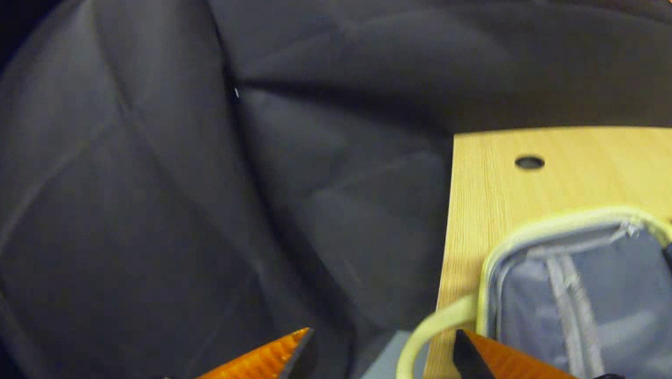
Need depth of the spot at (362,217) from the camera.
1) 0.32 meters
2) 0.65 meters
2
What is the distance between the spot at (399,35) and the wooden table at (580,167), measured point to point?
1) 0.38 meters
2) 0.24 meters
1
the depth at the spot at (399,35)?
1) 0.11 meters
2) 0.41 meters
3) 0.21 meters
2
